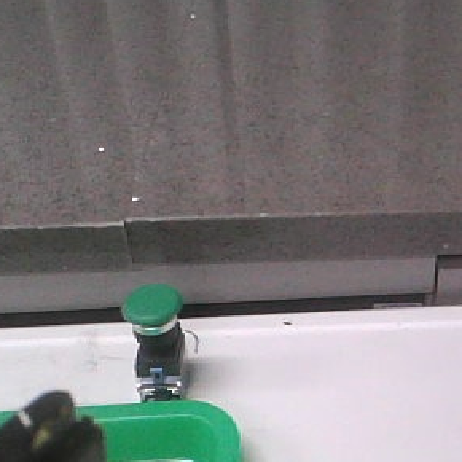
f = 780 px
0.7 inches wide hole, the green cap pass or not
no
